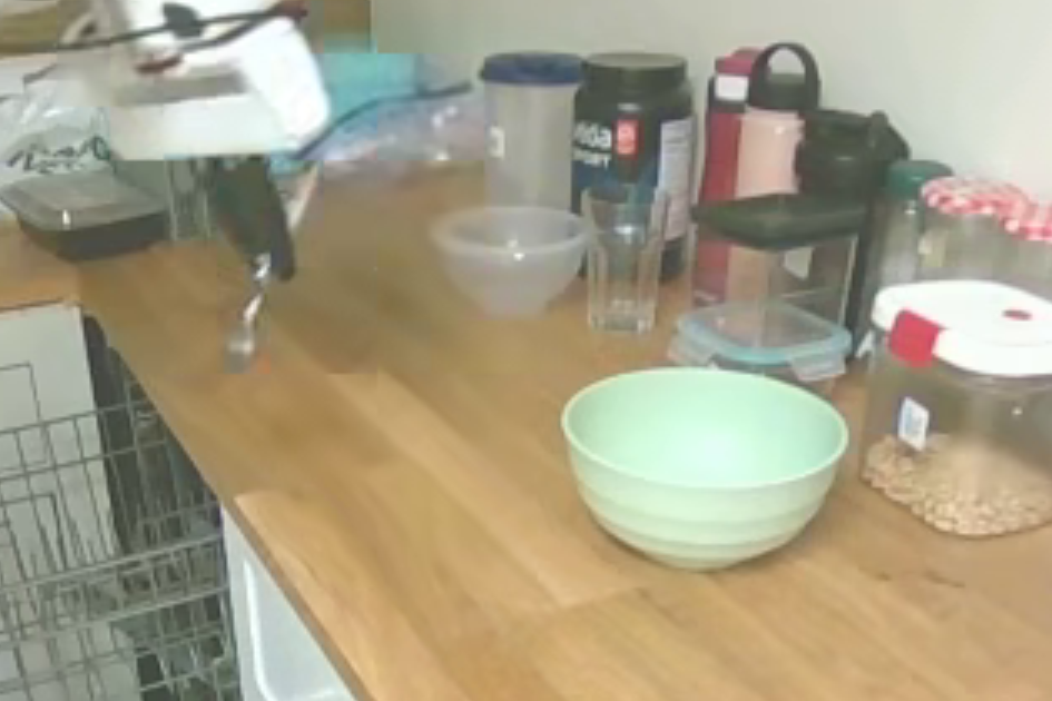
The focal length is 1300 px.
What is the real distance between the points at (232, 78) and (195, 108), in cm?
4.8
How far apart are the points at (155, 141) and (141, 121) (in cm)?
1.6
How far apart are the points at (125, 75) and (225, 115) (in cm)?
9.2
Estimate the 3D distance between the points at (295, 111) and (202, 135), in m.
0.093
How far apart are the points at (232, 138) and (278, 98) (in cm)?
6.6
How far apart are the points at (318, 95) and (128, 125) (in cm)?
17.1
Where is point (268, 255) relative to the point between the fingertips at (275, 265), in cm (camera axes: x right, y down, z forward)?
-0.1, -0.3, -2.1
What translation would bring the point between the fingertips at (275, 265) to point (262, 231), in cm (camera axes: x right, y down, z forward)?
-0.4, -1.7, -3.3
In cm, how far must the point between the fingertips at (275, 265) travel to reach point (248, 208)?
5.3
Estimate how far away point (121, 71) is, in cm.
88.4
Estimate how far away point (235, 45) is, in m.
0.793
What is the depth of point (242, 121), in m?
0.843
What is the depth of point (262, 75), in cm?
79.9
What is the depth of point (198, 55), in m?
0.813
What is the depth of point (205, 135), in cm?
87.3
